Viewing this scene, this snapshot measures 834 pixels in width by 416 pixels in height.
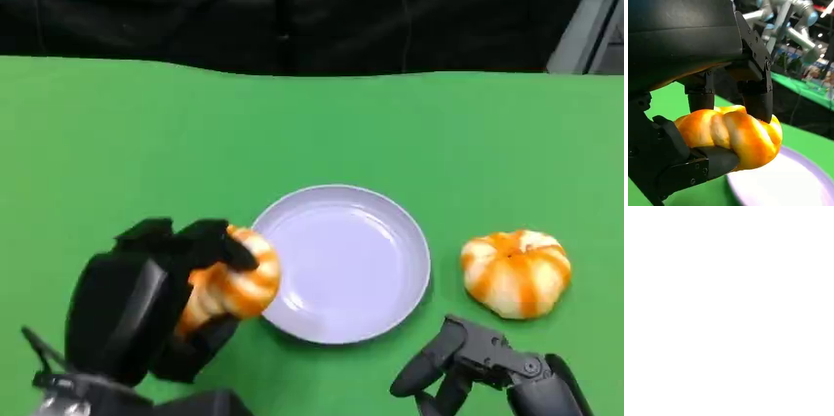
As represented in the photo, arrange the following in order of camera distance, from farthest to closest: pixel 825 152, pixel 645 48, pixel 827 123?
pixel 827 123 > pixel 825 152 > pixel 645 48

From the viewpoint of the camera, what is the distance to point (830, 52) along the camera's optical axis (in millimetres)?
2321

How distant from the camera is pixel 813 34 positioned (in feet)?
13.541

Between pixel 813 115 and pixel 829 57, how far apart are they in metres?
1.820

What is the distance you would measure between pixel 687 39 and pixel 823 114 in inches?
41.40

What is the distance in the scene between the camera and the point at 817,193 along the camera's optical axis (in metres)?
0.273

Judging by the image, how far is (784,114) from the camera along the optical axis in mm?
990

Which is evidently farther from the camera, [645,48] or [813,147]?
[813,147]

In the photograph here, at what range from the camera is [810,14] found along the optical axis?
1674 millimetres

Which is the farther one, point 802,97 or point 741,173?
point 802,97

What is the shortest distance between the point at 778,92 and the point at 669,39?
3.189 feet

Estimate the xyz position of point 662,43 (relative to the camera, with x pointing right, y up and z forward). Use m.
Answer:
(-0.024, 0.021, 0.062)

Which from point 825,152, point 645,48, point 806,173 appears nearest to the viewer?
point 645,48

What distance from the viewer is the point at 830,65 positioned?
226.7 centimetres

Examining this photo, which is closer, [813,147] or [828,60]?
[813,147]

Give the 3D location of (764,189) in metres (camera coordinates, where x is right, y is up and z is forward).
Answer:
(0.051, -0.134, 0.253)

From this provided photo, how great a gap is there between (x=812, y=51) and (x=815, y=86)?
1.580ft

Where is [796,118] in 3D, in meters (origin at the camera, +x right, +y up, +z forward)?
(0.393, -0.092, 0.982)

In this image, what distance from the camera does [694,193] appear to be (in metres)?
0.217

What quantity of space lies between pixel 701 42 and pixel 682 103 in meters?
0.437

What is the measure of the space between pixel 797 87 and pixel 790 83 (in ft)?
0.179

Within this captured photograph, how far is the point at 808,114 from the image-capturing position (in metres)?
0.967

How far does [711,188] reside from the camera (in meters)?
0.233
